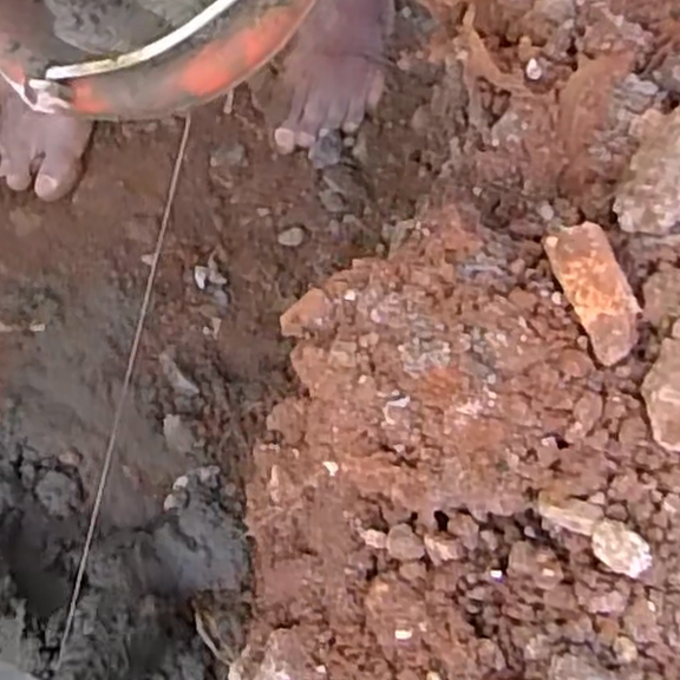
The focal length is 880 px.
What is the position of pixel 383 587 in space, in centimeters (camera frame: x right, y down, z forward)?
(1.2, 6.7, 23.7)

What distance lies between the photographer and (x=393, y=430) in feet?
0.756

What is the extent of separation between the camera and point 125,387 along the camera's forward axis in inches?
25.08

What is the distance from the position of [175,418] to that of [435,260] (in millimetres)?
402

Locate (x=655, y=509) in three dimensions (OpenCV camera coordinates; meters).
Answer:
(0.074, 0.040, 0.213)

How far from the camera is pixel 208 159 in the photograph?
706mm

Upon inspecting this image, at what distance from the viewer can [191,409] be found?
2.080ft

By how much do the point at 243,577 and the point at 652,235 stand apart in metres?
0.402

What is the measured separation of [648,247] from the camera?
243 millimetres

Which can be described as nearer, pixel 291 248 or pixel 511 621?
pixel 511 621

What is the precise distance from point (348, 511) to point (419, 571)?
0.100 feet

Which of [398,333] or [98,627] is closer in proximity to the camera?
[398,333]

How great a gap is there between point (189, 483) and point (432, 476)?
409 millimetres

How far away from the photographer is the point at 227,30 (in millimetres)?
388

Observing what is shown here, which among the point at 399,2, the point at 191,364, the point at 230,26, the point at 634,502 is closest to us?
the point at 634,502

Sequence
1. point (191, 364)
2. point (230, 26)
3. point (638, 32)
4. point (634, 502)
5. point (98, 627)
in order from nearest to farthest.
1. point (634, 502)
2. point (638, 32)
3. point (230, 26)
4. point (98, 627)
5. point (191, 364)

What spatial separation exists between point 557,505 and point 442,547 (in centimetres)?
3.3

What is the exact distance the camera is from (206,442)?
24.03 inches

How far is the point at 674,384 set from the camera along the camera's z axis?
0.728 feet

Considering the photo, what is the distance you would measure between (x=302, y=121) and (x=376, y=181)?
0.248 ft

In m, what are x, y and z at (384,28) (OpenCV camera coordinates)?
(0.034, -0.240, 0.695)

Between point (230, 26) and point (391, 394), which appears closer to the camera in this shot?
point (391, 394)

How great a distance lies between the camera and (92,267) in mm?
680
